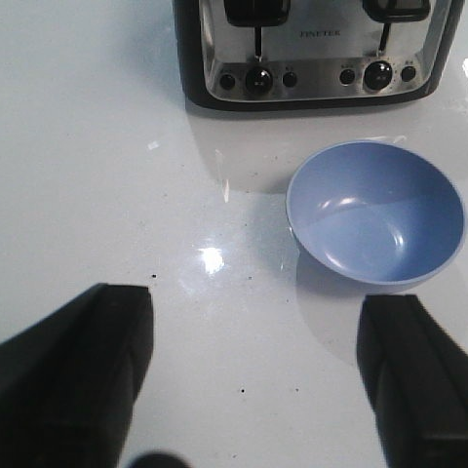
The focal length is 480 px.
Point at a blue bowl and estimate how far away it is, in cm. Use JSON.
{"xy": [373, 210], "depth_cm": 41.9}
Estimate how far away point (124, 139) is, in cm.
47.9
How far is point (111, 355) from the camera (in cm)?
8.7
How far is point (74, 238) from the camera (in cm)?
41.0
